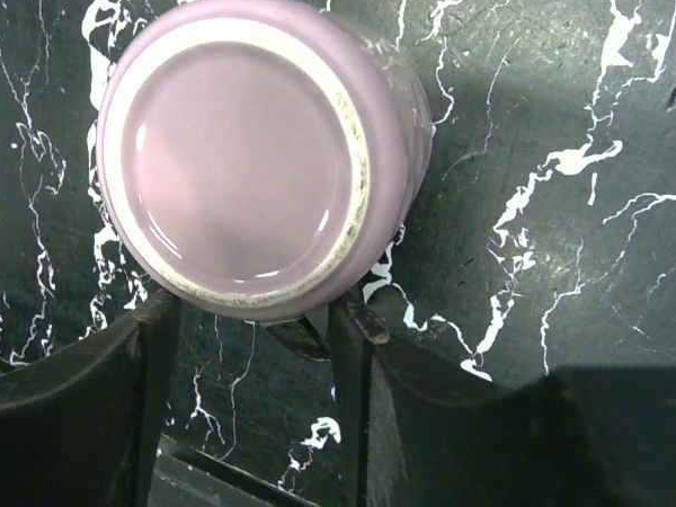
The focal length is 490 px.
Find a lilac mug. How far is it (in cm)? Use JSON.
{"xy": [265, 130], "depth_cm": 11.1}
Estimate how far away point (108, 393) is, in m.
0.082
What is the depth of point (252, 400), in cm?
24.6
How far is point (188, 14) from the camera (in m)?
0.109
